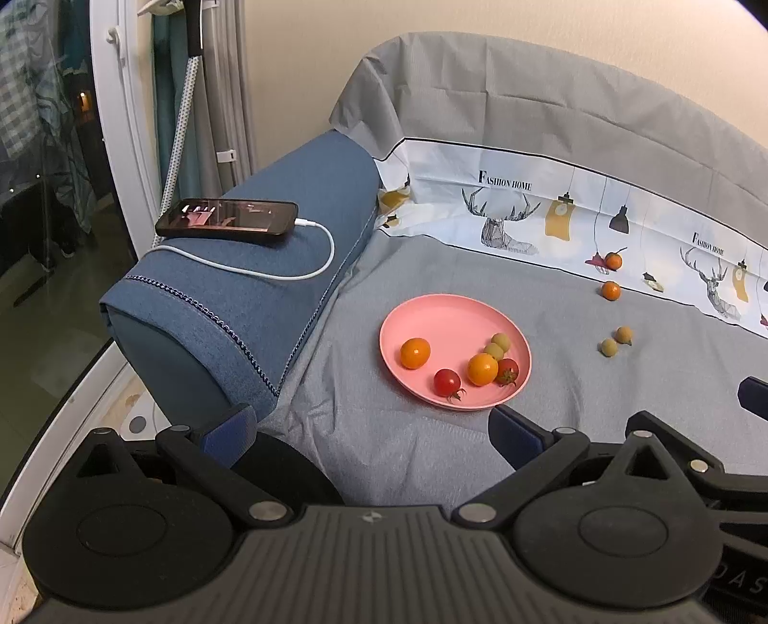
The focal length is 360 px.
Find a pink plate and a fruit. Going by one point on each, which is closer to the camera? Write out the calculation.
Pink plate: at (457, 326), depth ≈ 49.0 cm
Fruit: at (414, 352), depth ≈ 42.2 cm
Comparison: 42.2 < 49.0
Answer: fruit
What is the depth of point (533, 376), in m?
0.435
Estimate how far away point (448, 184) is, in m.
0.748
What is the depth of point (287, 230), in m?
0.360
